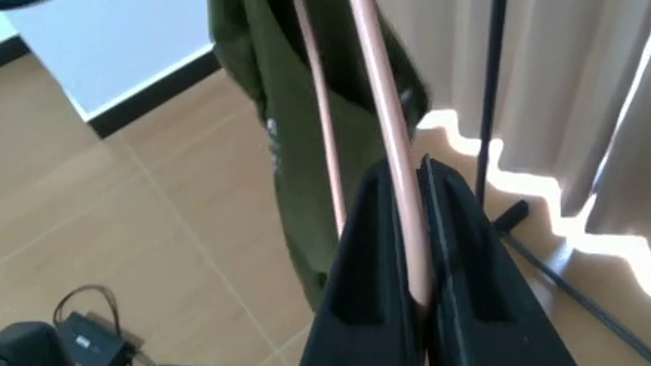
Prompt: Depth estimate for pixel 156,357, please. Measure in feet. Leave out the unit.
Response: 4.0

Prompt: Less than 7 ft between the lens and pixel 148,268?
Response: Yes.

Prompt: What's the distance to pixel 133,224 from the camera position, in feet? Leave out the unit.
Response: 4.8

